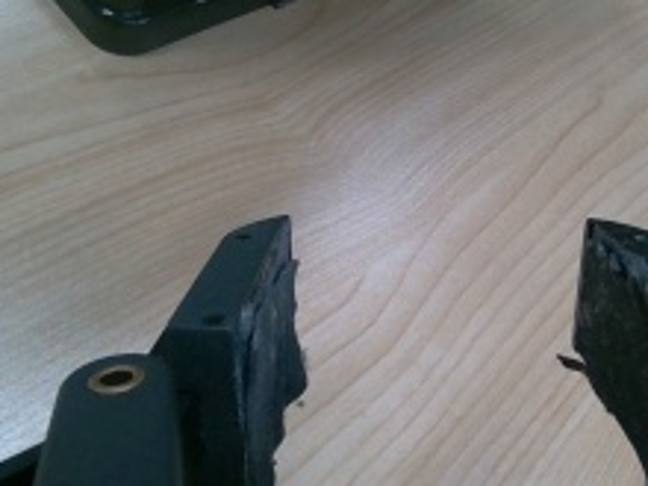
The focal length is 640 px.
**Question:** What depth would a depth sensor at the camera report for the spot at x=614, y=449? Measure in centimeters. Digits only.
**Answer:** 19.5

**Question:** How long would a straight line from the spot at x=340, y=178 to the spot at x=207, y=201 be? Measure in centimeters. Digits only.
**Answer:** 4.4

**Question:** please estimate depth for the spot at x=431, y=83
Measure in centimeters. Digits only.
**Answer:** 24.2

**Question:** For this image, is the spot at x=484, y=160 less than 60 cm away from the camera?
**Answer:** Yes.

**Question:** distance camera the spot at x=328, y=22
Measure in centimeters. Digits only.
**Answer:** 23.8

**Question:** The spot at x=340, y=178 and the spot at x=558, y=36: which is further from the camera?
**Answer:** spot at x=558, y=36

